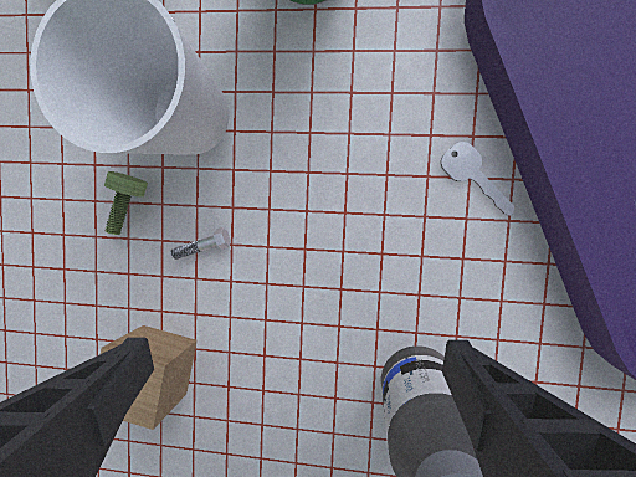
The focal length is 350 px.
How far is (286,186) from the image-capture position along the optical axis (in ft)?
0.765

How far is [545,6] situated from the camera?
20.3cm

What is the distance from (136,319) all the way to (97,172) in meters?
0.108

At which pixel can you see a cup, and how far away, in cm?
[124, 80], 20.7 cm

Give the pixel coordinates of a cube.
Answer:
[165, 375]

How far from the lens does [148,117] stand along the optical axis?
22.9 centimetres

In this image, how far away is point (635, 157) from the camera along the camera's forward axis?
204 millimetres

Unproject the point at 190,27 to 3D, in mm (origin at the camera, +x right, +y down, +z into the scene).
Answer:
(-84, -138, 232)

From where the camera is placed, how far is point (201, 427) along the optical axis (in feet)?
0.838

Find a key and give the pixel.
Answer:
(471, 170)

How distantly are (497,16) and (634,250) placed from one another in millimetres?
155

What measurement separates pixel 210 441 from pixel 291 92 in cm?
25.0

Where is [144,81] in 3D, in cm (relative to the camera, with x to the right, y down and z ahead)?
(-10.7, -9.7, 21.8)

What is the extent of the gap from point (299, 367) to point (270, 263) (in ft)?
0.242

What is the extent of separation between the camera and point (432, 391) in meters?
0.173

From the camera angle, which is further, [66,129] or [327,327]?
[327,327]

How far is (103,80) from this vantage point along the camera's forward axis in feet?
0.639

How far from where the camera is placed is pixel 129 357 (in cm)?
10.9

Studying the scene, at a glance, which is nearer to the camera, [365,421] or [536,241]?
[536,241]

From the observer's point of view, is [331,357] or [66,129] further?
[331,357]

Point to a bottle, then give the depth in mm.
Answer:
(424, 417), 159 mm

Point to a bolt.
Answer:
[203,244]
